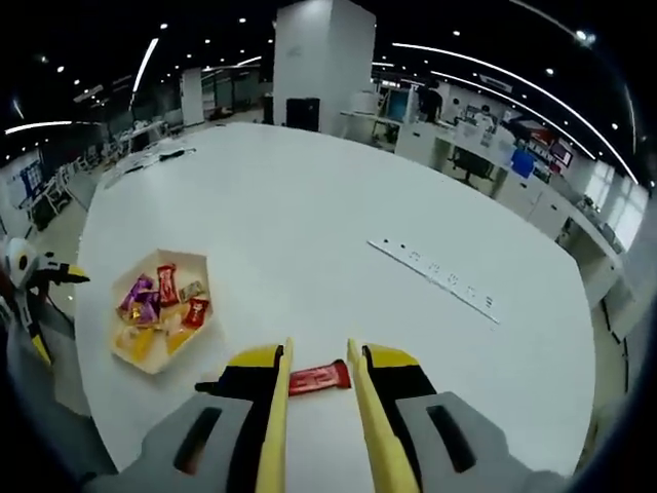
how about the spot at 389,131, is it farther than 450 centimeters from the camera
No.
how about the spot at 213,188, is it farther than 30 centimeters from the camera
Yes.
how about the spot at 220,135, is it farther than 230 centimeters from the camera
No.
how about the spot at 337,101, is it farther than 500 centimeters from the camera
No.
how about the spot at 214,118, is it farther than 900 centimeters from the camera
No.
how about the spot at 242,264, is it farther than 66 centimeters from the camera
No.
How much distance lies between the spot at 242,264 and the spot at 337,101, point to point?
The spot at 337,101 lies at a distance from the spot at 242,264 of about 275.1 centimeters.
